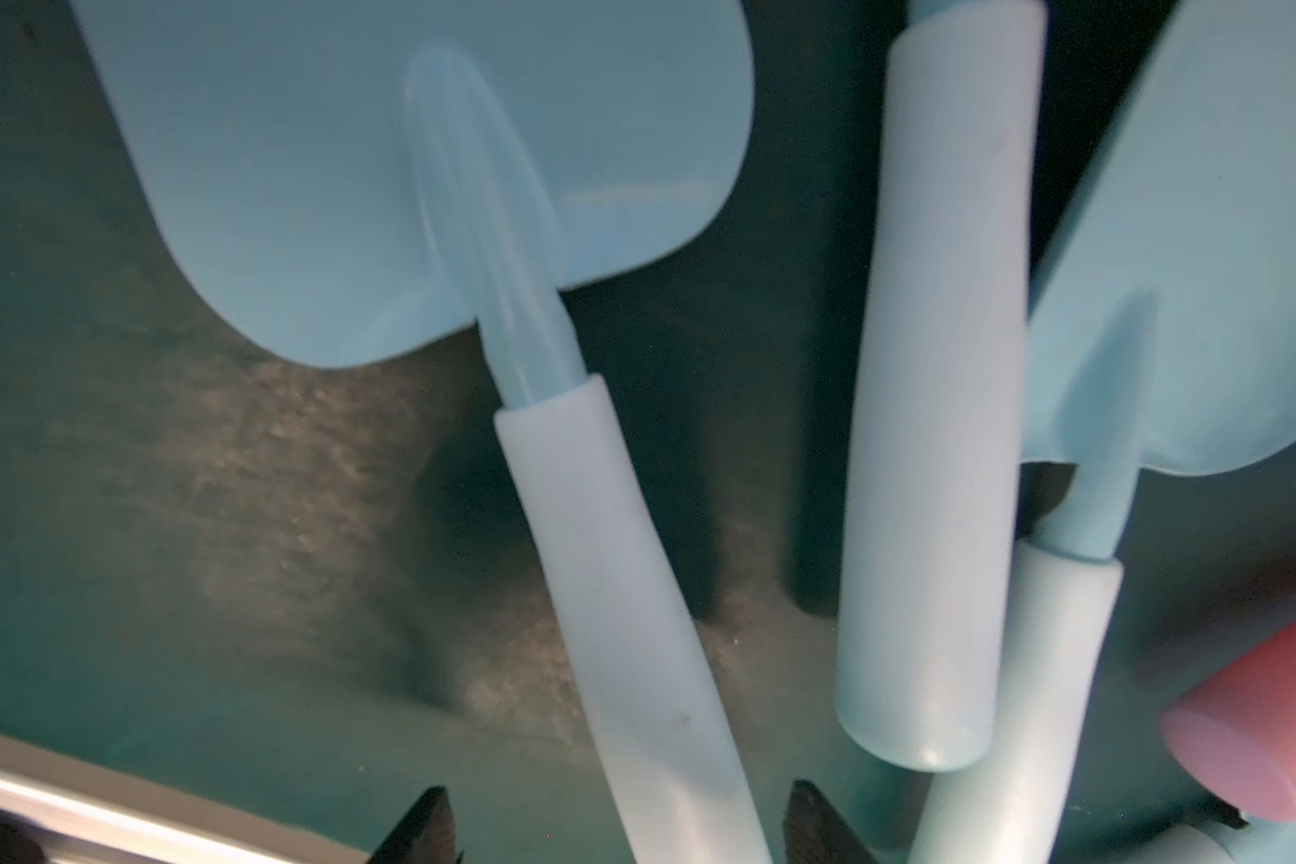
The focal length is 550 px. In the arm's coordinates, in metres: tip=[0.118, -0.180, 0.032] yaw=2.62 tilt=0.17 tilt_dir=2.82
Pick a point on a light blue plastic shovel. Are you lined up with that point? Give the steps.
Light blue plastic shovel: pixel (429, 134)
Going straight down, the gripper lands at: (622, 775)
Error right in the picture ≈ -0.021 m
Error up in the picture ≈ 0.092 m
Picture right, in the arm's axes = (cos(yaw), sin(yaw)) = (cos(2.62), sin(2.62)) = (-0.867, 0.498)
Picture up, in the arm's axes = (-sin(yaw), cos(yaw)) = (-0.498, -0.867)
Move = error right × picture right + error up × picture up = -0.021 × (-0.867, 0.498) + 0.092 × (-0.498, -0.867) = (-0.028, -0.090) m
Target = tip + move = (0.118, -0.180) + (-0.028, -0.090) = (0.090, -0.270) m
Length of the move = √((-0.028)² + (-0.090)²) = 0.094 m
Lined up (within 0.02 m)? 0.094 ≥ 0.02, so no
